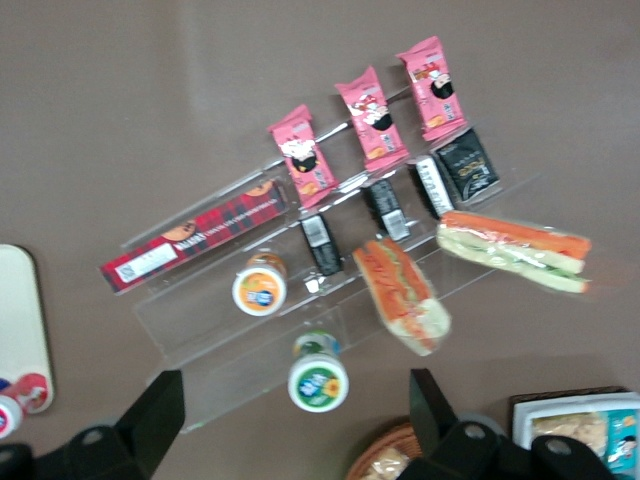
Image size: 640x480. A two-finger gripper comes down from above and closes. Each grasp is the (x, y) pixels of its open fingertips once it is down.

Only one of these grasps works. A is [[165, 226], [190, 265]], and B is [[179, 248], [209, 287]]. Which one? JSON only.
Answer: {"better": "A", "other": "finger_hits_object"}

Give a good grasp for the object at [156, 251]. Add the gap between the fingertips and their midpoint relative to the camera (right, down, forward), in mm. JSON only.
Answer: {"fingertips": [[187, 212], [212, 256]], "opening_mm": 63, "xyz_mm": [-159, -7, 494]}

